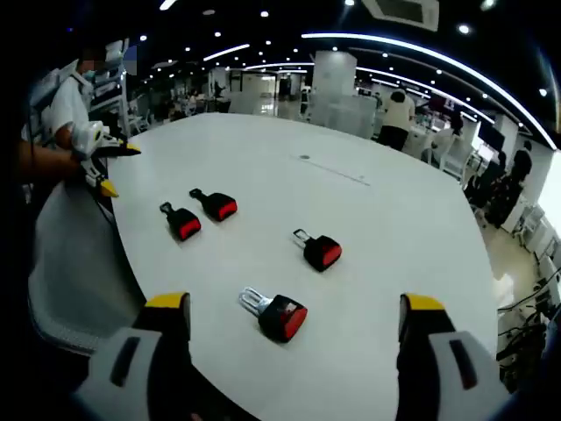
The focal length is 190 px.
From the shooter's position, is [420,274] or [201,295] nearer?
[201,295]

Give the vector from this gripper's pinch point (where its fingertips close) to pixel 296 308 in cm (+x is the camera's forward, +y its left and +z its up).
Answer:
(8.1, -0.9, -5.2)

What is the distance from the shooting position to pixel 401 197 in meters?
0.50

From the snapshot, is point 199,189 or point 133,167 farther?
point 133,167

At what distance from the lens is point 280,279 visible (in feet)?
0.88

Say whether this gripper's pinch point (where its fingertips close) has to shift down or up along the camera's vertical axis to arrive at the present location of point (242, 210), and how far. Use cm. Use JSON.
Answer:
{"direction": "up", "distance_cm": 7.2}

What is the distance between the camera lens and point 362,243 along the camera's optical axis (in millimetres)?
341

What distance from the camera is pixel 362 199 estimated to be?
461 mm

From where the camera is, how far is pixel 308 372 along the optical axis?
0.16 m

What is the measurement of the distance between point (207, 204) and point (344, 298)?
0.30 m

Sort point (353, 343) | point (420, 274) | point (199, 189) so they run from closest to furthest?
point (353, 343), point (420, 274), point (199, 189)

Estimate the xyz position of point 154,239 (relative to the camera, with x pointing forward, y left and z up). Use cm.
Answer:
(29.4, 25.6, -4.7)

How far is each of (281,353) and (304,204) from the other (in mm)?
309

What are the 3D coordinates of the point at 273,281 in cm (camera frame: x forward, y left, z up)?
(26.6, 1.9, -9.9)

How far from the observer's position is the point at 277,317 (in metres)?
0.20

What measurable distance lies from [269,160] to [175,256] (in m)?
0.42

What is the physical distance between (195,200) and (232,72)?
6281mm

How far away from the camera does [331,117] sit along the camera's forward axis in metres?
1.29

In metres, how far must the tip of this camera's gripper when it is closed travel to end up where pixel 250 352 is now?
0.13

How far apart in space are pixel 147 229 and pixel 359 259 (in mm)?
426

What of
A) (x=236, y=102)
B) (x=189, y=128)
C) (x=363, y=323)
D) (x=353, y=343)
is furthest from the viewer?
(x=236, y=102)

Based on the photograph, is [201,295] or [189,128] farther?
[189,128]

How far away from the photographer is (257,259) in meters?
0.29

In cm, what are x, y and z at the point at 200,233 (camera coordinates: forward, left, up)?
(32.2, 16.1, -3.5)

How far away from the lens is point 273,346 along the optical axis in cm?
19.0

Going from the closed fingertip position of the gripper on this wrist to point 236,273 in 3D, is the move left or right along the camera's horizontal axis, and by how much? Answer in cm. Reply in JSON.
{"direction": "left", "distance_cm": 8.0}

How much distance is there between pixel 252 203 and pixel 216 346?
297 millimetres
